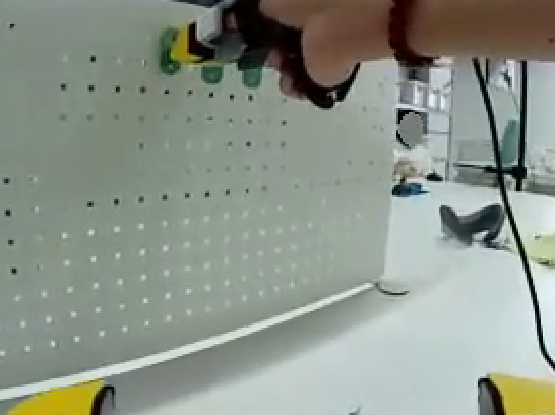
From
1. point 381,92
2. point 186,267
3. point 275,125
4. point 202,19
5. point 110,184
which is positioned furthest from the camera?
point 381,92

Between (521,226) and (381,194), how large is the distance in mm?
726

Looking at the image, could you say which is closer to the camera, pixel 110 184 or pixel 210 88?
pixel 110 184

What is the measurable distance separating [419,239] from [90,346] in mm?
809

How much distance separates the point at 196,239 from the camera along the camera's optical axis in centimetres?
44.7

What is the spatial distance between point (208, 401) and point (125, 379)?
0.092 meters

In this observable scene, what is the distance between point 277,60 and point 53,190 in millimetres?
218

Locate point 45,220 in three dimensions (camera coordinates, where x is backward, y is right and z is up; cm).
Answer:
(-33.5, -20.1, -1.4)

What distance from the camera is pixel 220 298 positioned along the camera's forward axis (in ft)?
1.582

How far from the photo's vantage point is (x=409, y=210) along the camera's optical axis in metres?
1.328

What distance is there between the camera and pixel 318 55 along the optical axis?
0.793 ft

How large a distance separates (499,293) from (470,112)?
187.74 inches

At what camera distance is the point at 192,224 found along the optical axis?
0.439 m

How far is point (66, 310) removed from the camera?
35.9cm

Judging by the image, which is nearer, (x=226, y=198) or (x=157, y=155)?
(x=157, y=155)

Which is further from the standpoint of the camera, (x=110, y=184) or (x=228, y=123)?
(x=228, y=123)

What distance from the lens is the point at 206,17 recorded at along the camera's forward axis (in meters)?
0.305

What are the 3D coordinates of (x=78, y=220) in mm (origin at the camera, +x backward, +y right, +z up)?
(-356, -178, -13)

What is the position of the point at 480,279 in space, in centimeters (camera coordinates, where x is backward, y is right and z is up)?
(-71.1, 36.7, -13.4)

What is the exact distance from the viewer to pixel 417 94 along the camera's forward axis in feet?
14.322

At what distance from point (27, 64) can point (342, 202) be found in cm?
43.8

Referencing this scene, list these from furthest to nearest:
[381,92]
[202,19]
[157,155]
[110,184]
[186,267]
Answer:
[381,92], [186,267], [157,155], [110,184], [202,19]

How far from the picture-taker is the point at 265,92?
18.55 inches
